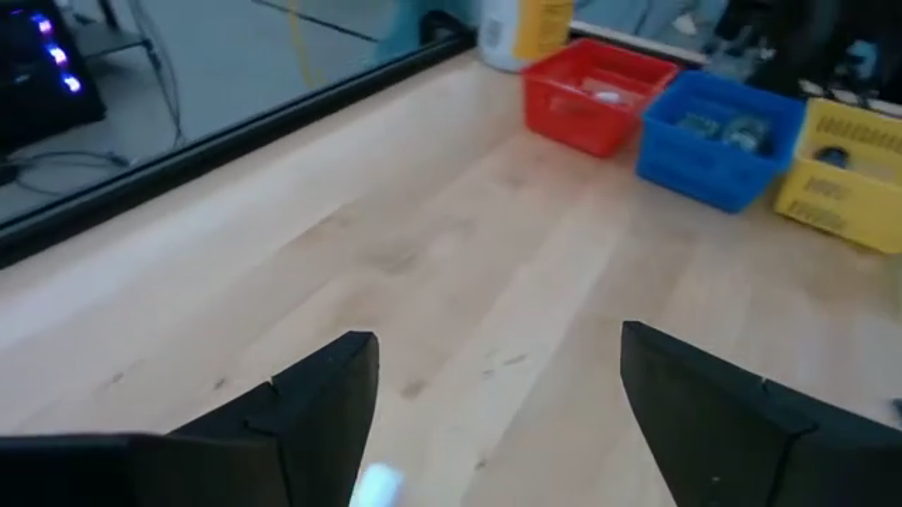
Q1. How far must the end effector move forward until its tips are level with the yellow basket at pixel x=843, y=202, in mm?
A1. 246 mm or so.

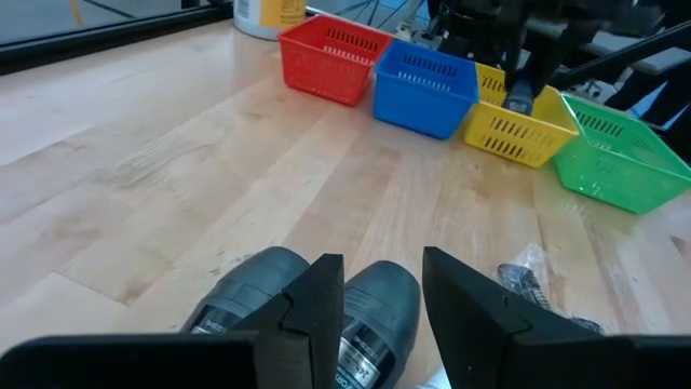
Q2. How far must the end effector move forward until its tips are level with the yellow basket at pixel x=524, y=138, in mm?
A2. 274 mm or so.

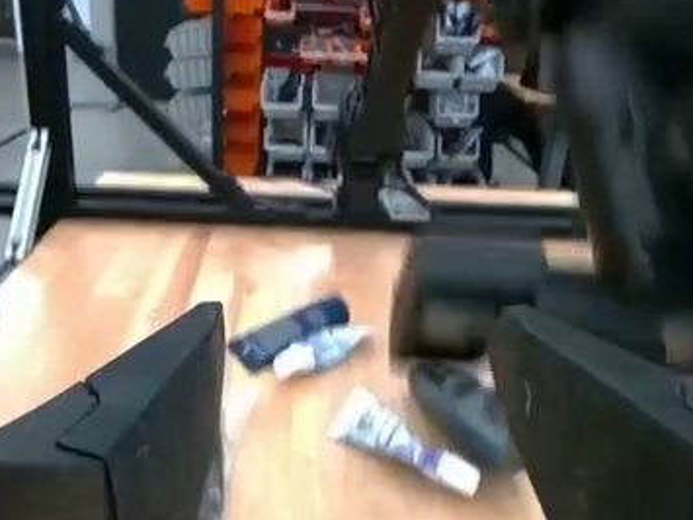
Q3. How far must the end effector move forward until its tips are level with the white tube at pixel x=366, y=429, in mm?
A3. 238 mm or so.

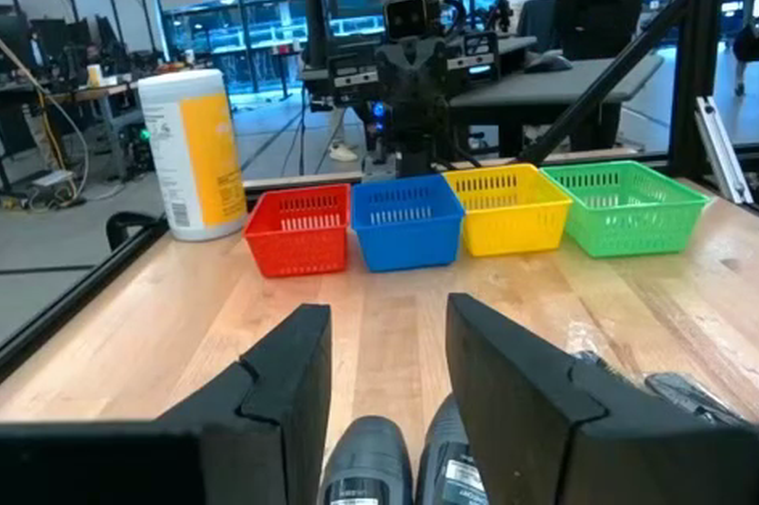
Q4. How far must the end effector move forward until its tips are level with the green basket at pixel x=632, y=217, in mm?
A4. 347 mm or so.

